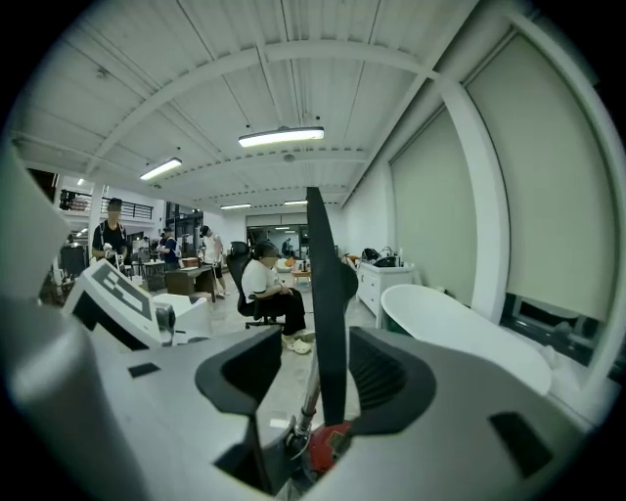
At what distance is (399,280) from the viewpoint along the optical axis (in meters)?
1.603

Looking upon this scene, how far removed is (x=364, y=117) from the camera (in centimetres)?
161.3

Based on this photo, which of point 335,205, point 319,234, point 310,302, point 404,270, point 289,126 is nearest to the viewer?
point 319,234

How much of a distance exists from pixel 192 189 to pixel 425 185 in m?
5.393

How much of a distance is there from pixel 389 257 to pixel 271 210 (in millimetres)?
3801

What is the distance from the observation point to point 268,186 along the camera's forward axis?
13.320 ft

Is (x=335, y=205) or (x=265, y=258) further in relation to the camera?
(x=335, y=205)

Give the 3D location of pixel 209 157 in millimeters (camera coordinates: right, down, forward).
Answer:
(-2034, -1863, 2233)

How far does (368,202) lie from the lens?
3109 mm

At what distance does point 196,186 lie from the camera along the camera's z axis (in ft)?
10.732

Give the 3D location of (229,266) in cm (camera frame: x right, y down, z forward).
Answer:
(-87.8, 14.6, 140.5)

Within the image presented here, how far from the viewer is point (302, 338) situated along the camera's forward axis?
1.461m

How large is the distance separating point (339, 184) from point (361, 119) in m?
2.561

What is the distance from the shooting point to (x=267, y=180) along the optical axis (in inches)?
144.80

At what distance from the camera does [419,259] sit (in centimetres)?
172.5

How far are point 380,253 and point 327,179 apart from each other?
270.0 cm

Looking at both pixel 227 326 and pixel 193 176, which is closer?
pixel 227 326

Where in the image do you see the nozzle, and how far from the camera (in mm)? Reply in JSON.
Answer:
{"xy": [327, 294], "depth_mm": 140}
